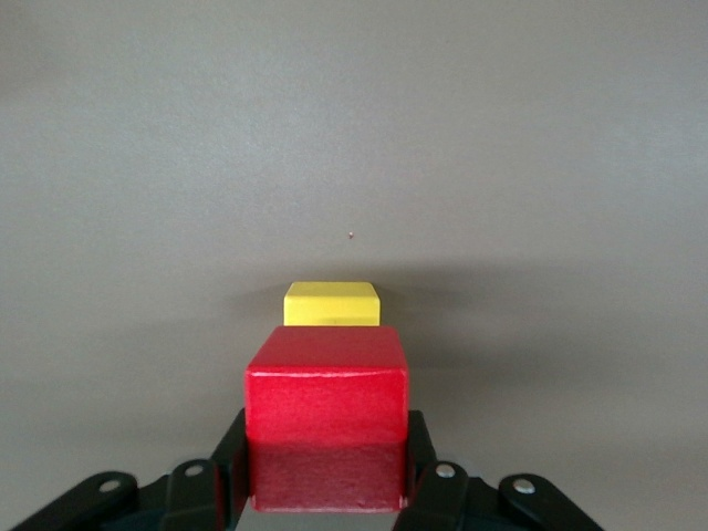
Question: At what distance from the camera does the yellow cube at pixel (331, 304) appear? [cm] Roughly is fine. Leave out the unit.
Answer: 22

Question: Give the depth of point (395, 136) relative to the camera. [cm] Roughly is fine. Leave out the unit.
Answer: 26

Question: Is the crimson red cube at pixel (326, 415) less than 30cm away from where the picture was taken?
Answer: yes

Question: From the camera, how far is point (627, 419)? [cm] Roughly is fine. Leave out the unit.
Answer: 29

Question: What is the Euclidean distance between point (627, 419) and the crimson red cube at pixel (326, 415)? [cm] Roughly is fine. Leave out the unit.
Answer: 26

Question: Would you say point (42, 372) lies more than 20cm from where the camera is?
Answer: yes

